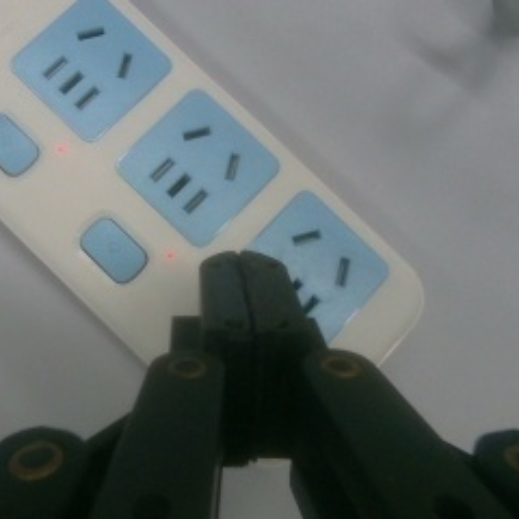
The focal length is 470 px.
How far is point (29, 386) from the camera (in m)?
0.15
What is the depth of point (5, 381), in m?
0.15
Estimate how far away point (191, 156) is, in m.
0.13
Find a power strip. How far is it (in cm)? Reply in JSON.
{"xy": [107, 148], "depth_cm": 13.0}
